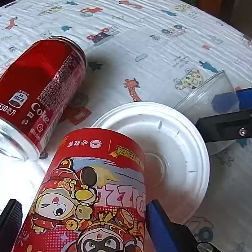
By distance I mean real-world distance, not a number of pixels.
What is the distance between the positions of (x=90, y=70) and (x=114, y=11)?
0.174 meters

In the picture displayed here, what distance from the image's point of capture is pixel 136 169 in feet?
0.398

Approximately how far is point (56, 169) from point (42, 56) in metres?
0.109

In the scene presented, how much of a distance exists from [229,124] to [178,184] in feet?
0.179

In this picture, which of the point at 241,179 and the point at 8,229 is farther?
the point at 241,179

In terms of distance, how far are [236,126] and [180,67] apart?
0.149 meters

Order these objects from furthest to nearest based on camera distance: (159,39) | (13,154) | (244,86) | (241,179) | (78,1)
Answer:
(78,1) → (159,39) → (244,86) → (241,179) → (13,154)

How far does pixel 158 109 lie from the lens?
0.162 m

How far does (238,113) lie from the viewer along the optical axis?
13.7 centimetres

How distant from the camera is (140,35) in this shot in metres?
0.309

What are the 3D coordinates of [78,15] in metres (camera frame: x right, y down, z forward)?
(-0.074, -0.191, 0.343)

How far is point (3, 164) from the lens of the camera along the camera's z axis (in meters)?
0.178

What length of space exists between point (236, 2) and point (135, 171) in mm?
3514

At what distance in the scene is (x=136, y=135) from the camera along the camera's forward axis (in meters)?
0.169

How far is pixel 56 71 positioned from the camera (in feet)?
0.558

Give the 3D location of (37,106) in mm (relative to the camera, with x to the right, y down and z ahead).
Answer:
(-63, -15, 151)

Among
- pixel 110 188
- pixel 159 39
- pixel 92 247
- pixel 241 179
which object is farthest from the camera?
pixel 159 39

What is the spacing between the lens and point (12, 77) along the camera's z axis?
0.511 ft

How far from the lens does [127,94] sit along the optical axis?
0.234 meters

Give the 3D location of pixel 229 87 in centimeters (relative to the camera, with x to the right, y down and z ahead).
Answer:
(8.6, -3.2, 16.8)

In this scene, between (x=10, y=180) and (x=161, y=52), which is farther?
(x=161, y=52)

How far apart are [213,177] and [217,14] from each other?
120.1 centimetres
